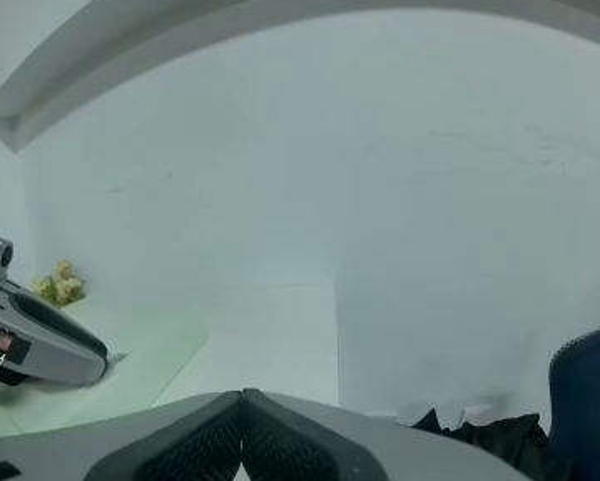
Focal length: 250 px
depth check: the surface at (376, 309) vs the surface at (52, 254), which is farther the surface at (52, 254)
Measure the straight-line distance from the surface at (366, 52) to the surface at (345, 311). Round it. roughly 52 centimetres
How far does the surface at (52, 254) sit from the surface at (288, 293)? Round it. roughly 83 centimetres
